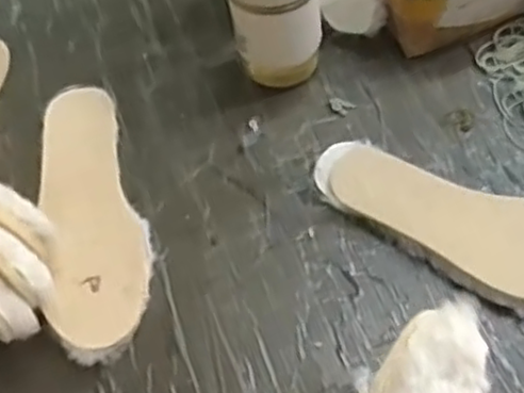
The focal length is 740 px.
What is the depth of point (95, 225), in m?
0.623
